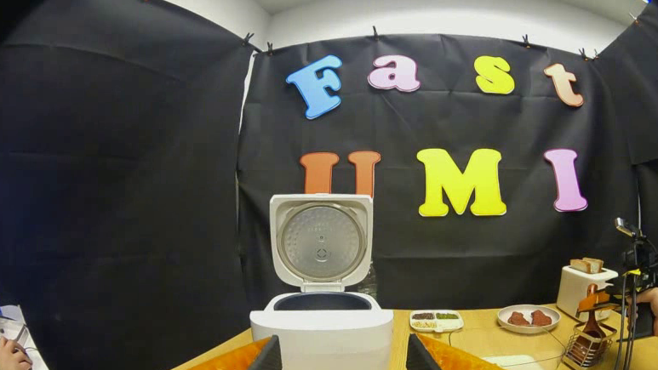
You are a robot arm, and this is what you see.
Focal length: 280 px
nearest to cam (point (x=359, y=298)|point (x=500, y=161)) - point (x=359, y=298)
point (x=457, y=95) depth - 98.6 centimeters
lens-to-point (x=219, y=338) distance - 84.5 centimeters
